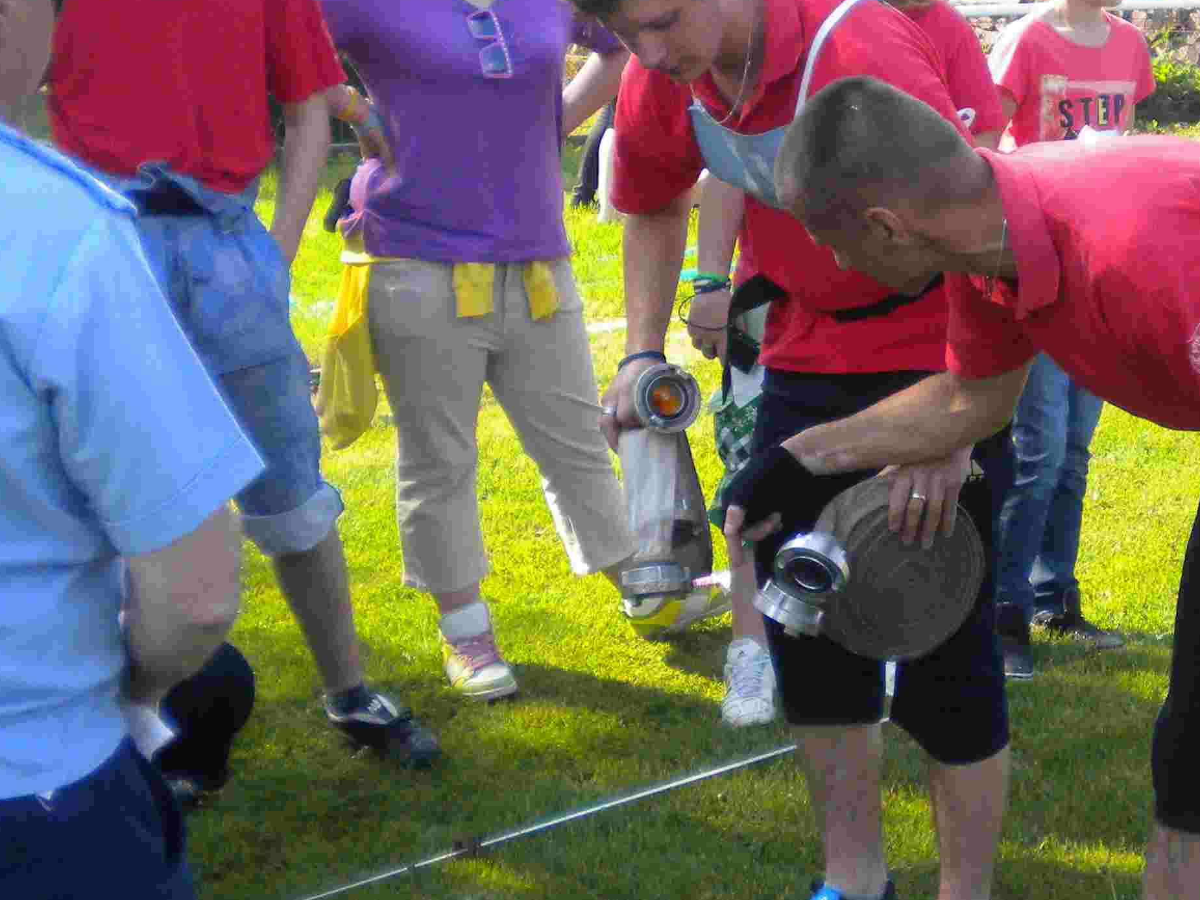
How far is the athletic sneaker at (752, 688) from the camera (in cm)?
454.2
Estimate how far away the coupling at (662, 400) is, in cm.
309.0
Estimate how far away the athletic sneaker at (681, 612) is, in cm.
500.0
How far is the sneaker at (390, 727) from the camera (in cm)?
429.4
